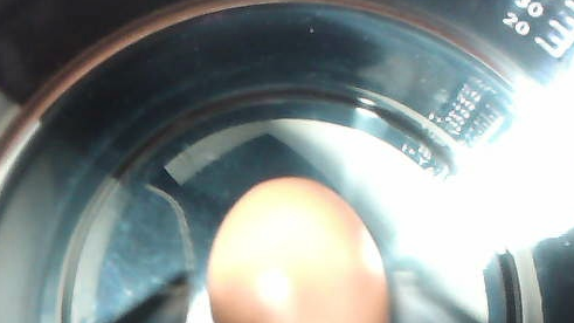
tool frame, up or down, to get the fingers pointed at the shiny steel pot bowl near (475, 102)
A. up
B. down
A. up

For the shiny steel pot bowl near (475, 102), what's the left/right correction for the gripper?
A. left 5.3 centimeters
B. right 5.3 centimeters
B. right 5.3 centimeters

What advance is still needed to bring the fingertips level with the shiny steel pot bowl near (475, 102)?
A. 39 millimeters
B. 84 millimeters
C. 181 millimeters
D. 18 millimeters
A. 39 millimeters

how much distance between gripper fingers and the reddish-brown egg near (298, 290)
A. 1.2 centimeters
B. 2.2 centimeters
B. 2.2 centimeters

